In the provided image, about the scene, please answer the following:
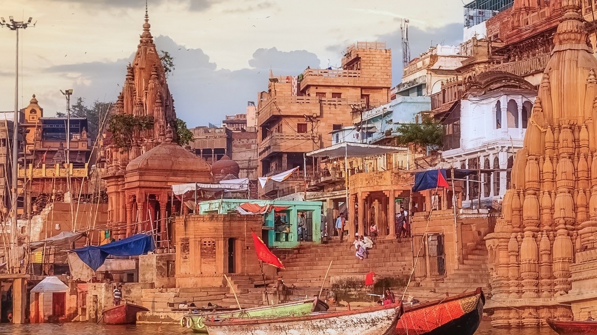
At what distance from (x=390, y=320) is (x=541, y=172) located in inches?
374

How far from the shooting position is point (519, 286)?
125ft

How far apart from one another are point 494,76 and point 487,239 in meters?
13.7

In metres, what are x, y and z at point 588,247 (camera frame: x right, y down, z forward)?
(8.82, 2.44, 36.74)

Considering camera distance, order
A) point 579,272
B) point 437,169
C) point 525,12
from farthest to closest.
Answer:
point 525,12 > point 437,169 > point 579,272

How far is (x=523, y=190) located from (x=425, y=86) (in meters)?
31.5

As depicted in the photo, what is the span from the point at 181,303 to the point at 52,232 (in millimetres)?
28521

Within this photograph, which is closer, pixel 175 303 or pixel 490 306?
pixel 490 306

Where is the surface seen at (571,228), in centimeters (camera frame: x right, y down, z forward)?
(851, 192, 3768)

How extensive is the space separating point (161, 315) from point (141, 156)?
17.9 meters

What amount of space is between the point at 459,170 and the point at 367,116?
23039 mm

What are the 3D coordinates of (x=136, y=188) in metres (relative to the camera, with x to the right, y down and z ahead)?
(-8.97, 1.20, 68.95)

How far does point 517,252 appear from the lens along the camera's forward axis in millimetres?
38324

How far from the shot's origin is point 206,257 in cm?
5386

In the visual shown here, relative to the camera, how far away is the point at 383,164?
5718 centimetres

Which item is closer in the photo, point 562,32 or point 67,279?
point 562,32

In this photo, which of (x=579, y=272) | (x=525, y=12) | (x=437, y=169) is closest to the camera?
(x=579, y=272)

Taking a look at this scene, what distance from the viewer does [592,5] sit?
179 feet

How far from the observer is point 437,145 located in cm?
5902

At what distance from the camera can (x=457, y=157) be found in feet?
176

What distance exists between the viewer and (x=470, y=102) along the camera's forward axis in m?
53.3

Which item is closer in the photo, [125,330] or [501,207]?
[501,207]

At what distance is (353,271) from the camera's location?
48.6m
